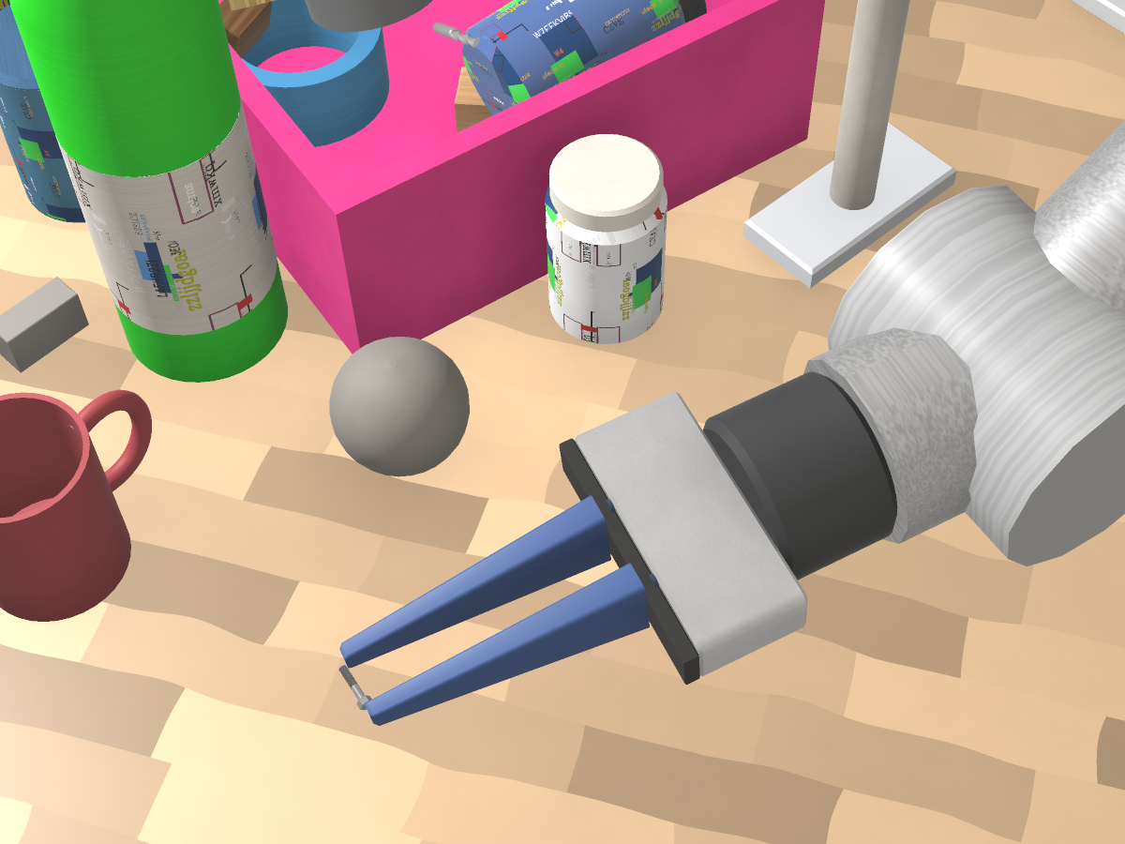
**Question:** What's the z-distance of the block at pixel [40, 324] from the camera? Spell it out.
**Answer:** Ninety-three centimetres

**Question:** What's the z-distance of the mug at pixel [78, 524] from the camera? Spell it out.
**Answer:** Eighty centimetres

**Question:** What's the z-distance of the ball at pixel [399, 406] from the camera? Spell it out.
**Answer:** Eighty-four centimetres

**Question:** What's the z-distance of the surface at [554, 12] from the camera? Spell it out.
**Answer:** Ninety-four centimetres

